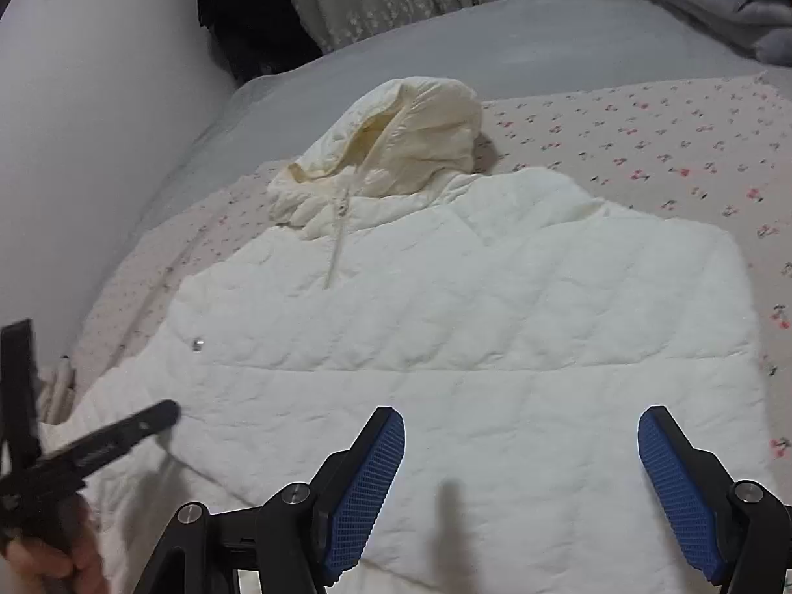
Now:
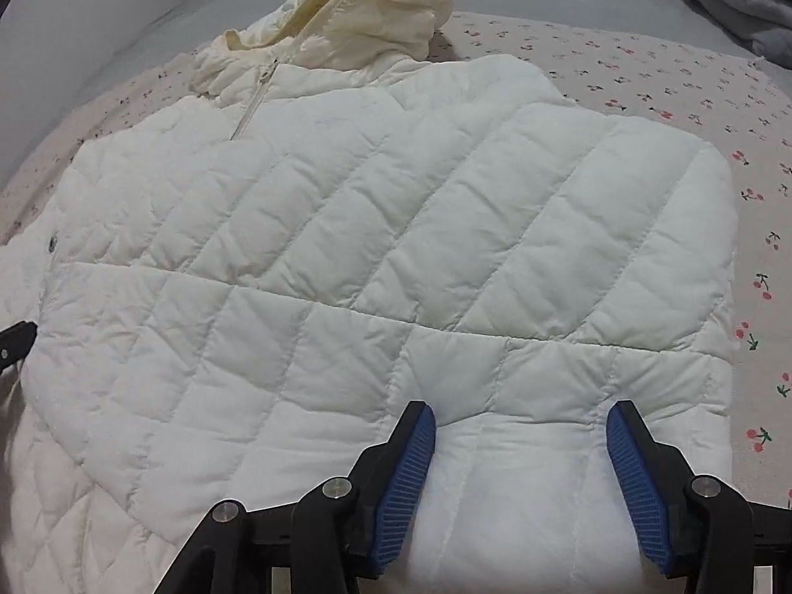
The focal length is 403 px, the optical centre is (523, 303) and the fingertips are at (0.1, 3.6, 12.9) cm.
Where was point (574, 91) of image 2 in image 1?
[603, 170]
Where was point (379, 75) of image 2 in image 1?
[439, 193]
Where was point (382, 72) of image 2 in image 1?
[440, 190]
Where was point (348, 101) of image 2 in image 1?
[420, 225]
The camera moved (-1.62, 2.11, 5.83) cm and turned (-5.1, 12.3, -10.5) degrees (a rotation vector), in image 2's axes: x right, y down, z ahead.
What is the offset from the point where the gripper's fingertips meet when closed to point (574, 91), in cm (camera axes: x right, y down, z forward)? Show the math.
Same point in image 1: (603, 170)
Lens distortion: too large to triangulate
Estimated depth ≈ 26.2 cm
Right of the camera ≈ 3.7 cm
Down from the camera ≈ -15.4 cm
Offset = (right, down, depth) - fingertips = (3.7, -15.4, 26.2) - (0.1, 3.6, 12.9) = (3.6, -19.0, 13.3) cm
Would closing now pinch that exact spot? no
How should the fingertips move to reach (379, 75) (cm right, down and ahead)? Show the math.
Same point in image 1: (439, 193)
Lens distortion: too large to triangulate
Estimated depth ≈ 22.2 cm
Right of the camera ≈ -9.5 cm
Down from the camera ≈ -15.1 cm
Offset = (right, down, depth) - fingertips = (-9.5, -15.1, 22.2) - (0.1, 3.6, 12.9) = (-9.6, -18.7, 9.3) cm
Would closing now pinch that exact spot? no
